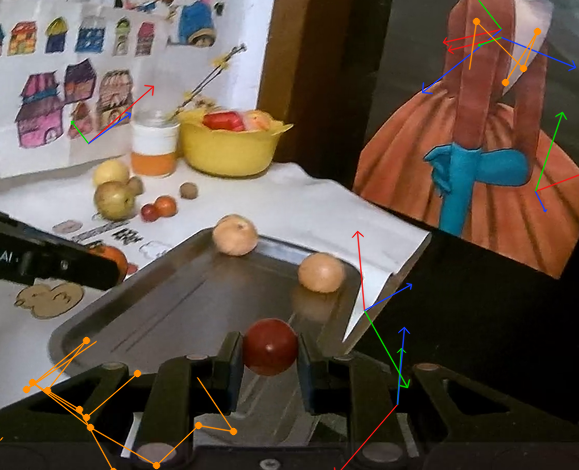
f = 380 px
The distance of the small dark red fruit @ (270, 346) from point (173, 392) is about 6cm.
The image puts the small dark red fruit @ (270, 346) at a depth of 13cm.
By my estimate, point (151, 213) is 49cm from the camera.
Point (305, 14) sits 70cm from the camera.
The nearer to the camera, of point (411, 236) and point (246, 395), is point (246, 395).
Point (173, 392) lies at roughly 7cm from the camera.
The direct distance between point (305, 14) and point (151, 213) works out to 52cm.
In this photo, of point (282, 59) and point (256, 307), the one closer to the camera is point (256, 307).
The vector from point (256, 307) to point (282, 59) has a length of 58cm.
